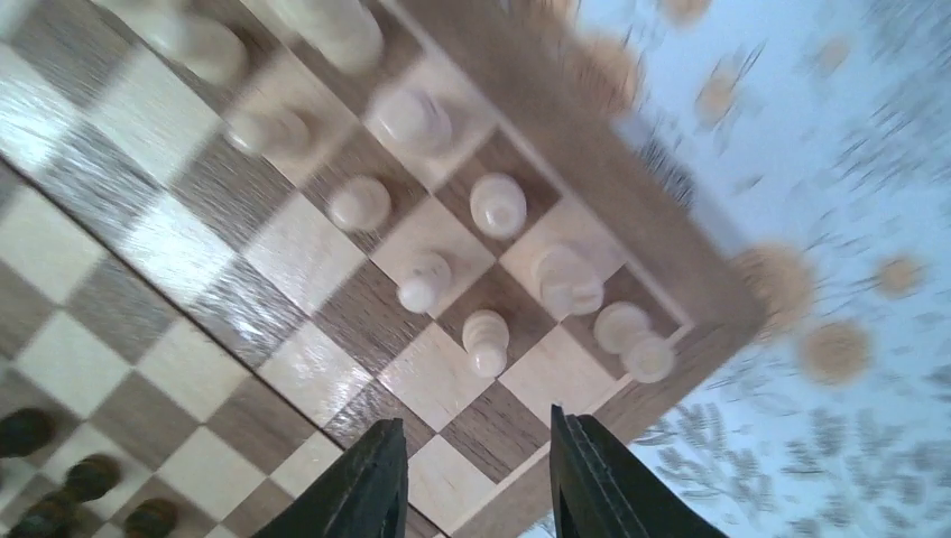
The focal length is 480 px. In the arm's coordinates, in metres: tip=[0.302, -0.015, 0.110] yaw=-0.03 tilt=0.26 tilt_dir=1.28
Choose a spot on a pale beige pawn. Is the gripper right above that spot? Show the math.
Pale beige pawn: pixel (483, 327)
Going straight down, the gripper lands at: (478, 360)
Error right in the picture ≈ 0.003 m
Error up in the picture ≈ 0.005 m
Picture right, in the arm's axes = (cos(yaw), sin(yaw)) = (cos(-0.03), sin(-0.03)) = (1.000, -0.030)
Picture up, in the arm's axes = (-sin(yaw), cos(yaw)) = (0.030, 1.000)
Move = error right × picture right + error up × picture up = 0.003 × (1.000, -0.030) + 0.005 × (0.030, 1.000) = (0.003, 0.005) m
Goal = tip + move = (0.302, -0.015) + (0.003, 0.005) = (0.305, -0.010) m
Length of the move = √(0.003² + 0.005²) = 0.006 m
Lined up (within 0.02 m)? 0.006 < 0.02, so yes
